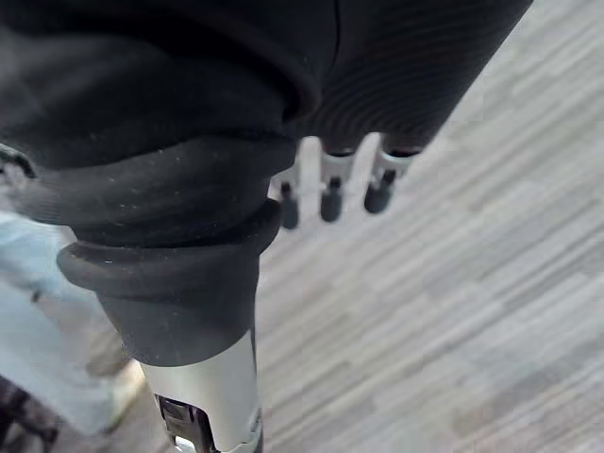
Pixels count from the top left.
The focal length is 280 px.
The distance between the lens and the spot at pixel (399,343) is 24.0 inches.
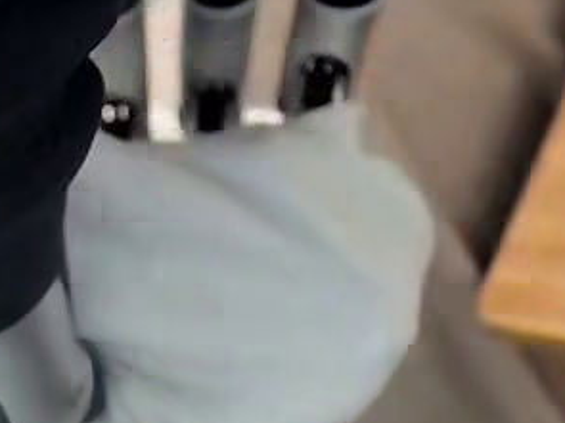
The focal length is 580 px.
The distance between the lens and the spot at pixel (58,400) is 4.4 inches.
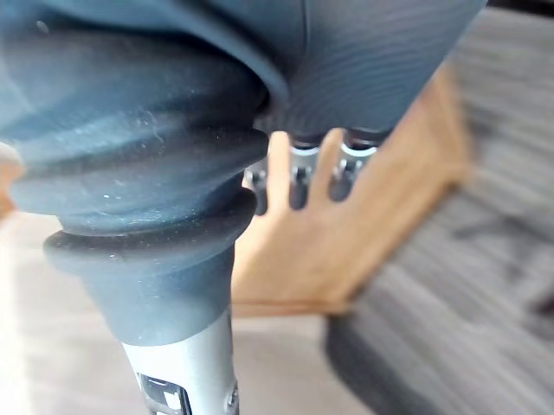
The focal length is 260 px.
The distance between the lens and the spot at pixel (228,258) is 3.0 inches.
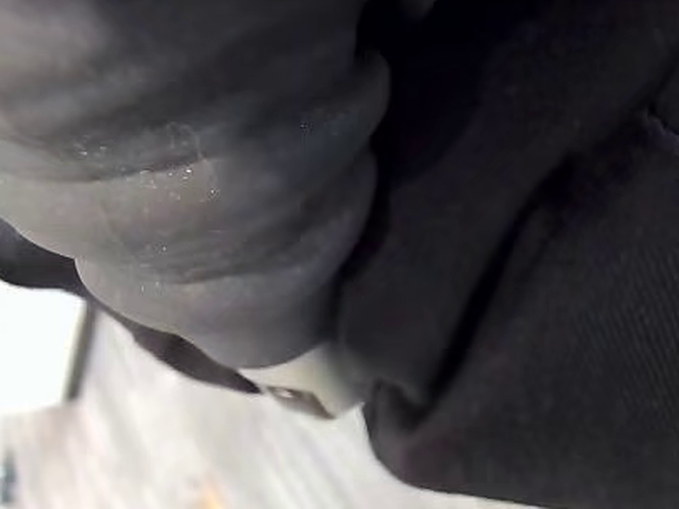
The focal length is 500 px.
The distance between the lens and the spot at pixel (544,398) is 2.5 inches.
